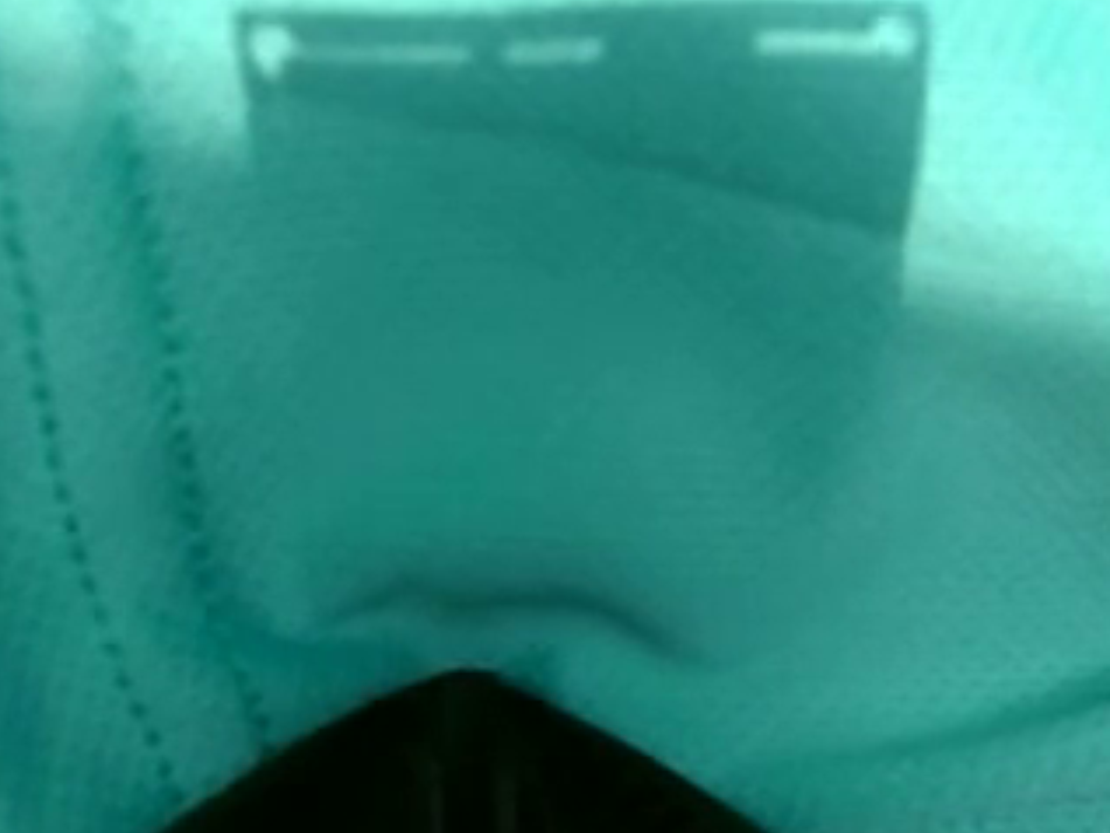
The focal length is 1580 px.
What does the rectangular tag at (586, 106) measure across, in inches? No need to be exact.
Something like 2 inches.
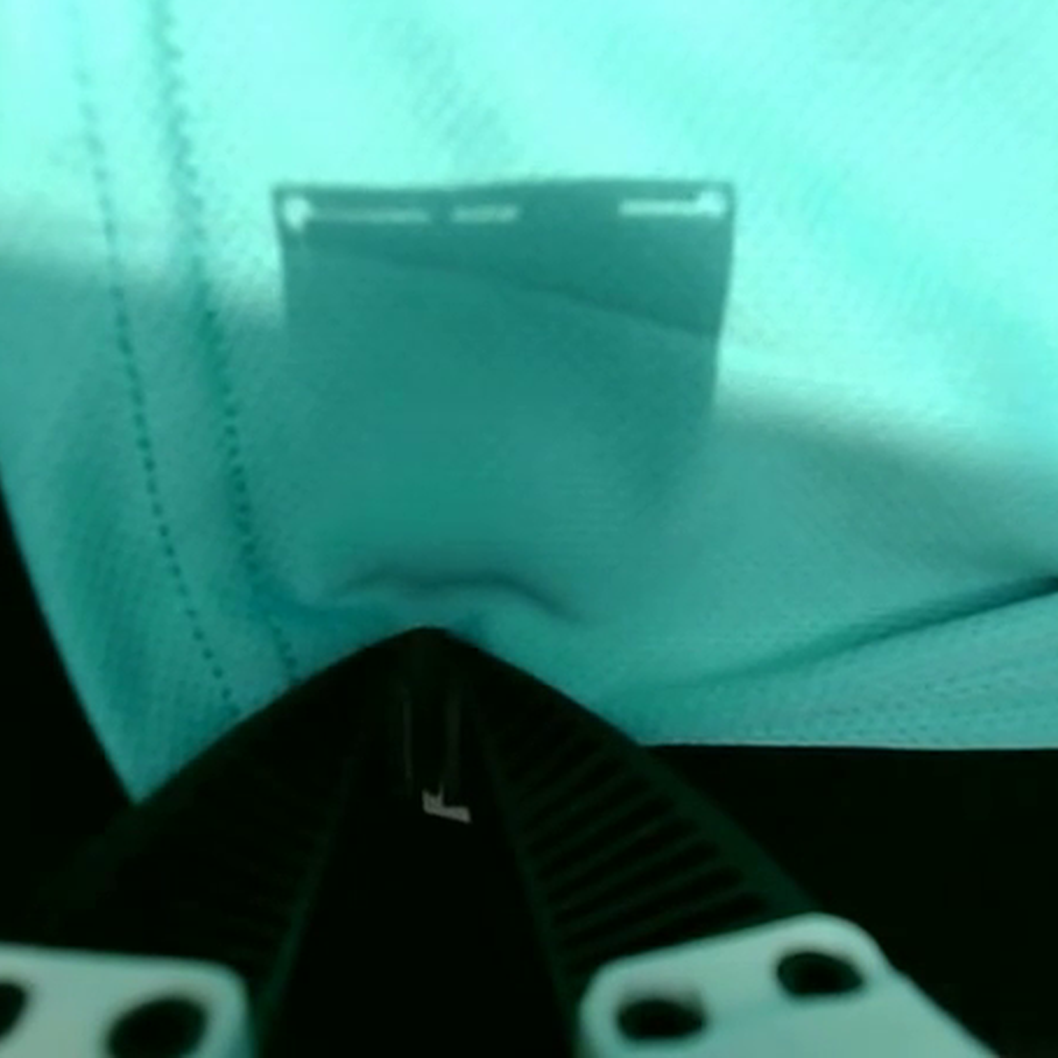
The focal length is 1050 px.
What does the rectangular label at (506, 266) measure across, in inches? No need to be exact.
Something like 2 inches.
